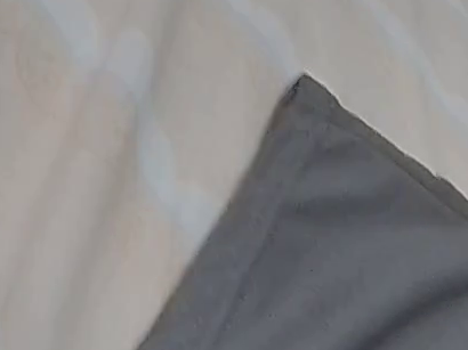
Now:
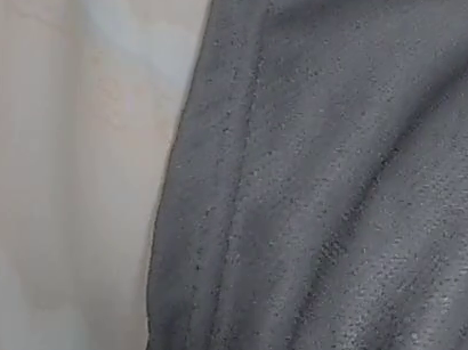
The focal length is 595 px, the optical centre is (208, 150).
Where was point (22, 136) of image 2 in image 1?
[52, 243]
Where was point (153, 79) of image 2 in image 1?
[174, 230]
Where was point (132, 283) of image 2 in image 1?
out of view
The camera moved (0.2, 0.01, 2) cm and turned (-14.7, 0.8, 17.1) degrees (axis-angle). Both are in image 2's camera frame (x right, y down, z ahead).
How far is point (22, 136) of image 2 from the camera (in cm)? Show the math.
Same point in image 1: (52, 243)
Lens distortion: too large to triangulate
Estimated depth ~ 11.5 cm
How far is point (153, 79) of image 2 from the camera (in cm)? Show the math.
Same point in image 1: (174, 230)
Lens distortion: small
Without the rotation = (174, 230) rotated by (14.7, -0.8, -17.1) degrees = (168, 86)
Parallax in x = 168 - 153 = 15 px
Pixels from centre = 168 - 208 = -40 px
Depth = (focal length * move right - pixels from centre * move ahead) / parallax = (595 * 0.2 - (-40) * 2) / 15 = (119 - (-80)) / 15 = 199 / 15 = 13.3 cm
